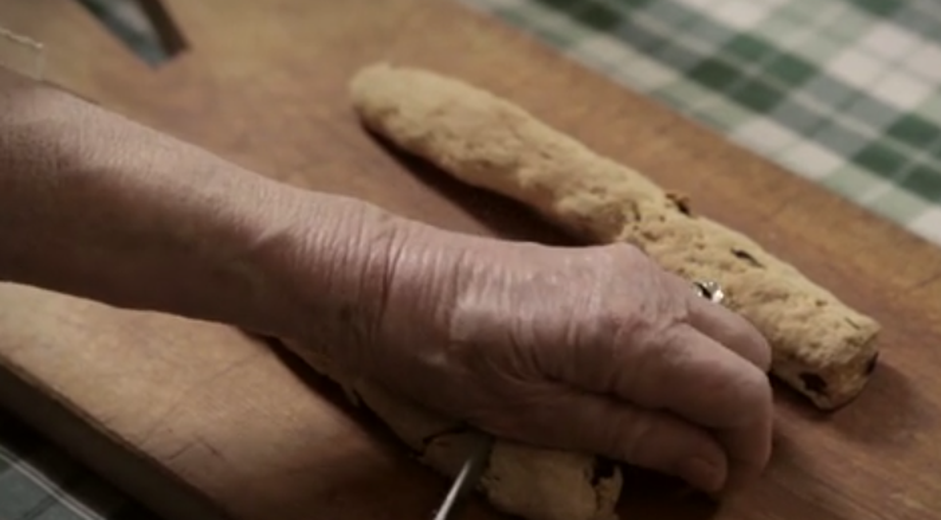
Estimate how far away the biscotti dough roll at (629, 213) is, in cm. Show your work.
Edge pixels: (363, 66), (868, 379)
Physical size ≈ 24.8 cm
Size in the image = √((868 − 363)² + (379 − 66)²) = 594 px
Focal length ≈ 2310 px
Depth = focal length × physical size / size in the image = 2310 × 24.8 / 594 = 96.4 cm
